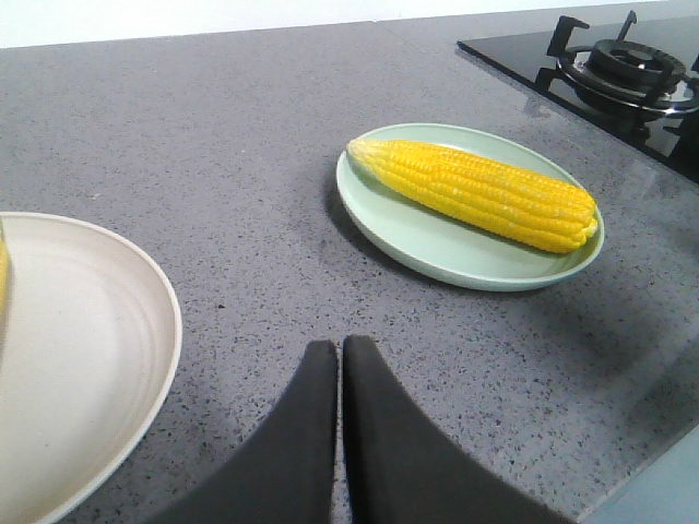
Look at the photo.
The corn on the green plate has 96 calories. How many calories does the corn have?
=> The corn has 96 calories.
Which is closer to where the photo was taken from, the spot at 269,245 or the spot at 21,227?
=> the spot at 21,227
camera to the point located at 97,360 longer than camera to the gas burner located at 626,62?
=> no
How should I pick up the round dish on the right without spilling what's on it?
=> Hold it by the rim and keep it level so the food doesn't roll off.
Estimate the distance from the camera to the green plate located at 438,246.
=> around 36.1 centimeters
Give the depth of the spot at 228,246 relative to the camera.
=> around 34.2 centimeters
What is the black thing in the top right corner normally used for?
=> It is a stove burner, normally used for heating pots and pans to cook food.
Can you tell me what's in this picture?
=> A speckled grey countertop holds a pale green plate with a yellow ear of corn and a cream plate at the left edge, with a black stove burner in the back corner and dark gripper fingers at the bottom.
